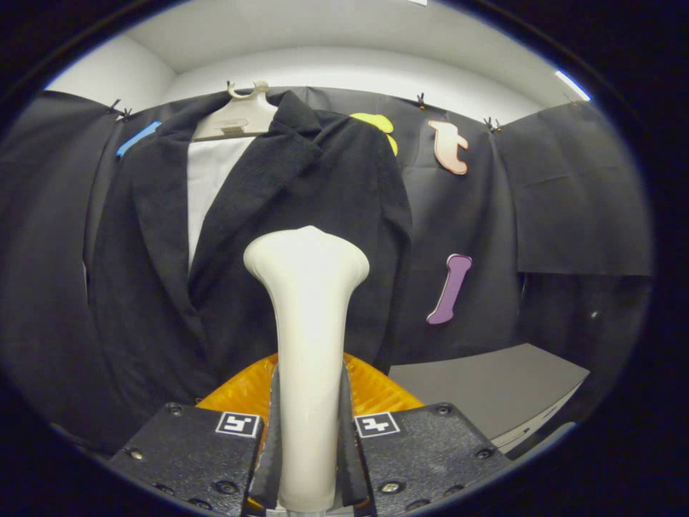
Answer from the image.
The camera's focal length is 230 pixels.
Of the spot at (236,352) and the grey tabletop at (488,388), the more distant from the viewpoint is the grey tabletop at (488,388).
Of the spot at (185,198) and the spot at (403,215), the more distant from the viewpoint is the spot at (403,215).
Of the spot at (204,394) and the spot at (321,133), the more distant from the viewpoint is the spot at (321,133).
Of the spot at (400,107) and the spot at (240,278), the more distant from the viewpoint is the spot at (400,107).
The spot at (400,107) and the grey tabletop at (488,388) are one hundred five centimetres apart.
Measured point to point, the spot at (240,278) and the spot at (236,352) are nine centimetres apart.
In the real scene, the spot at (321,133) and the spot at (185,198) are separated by eighteen centimetres, point to point.
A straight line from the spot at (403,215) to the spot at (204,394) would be thirty-three centimetres long.
